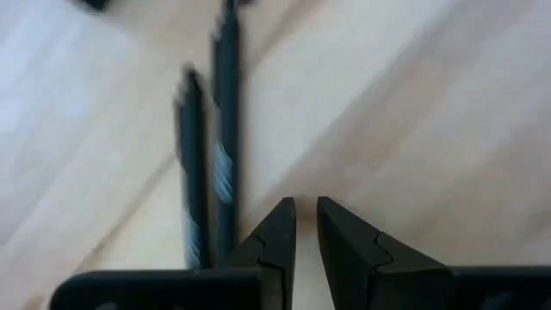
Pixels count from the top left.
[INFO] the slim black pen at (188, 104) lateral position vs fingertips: left: 0.043 m
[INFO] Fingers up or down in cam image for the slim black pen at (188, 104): up
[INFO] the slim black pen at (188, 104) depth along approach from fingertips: 0.007 m
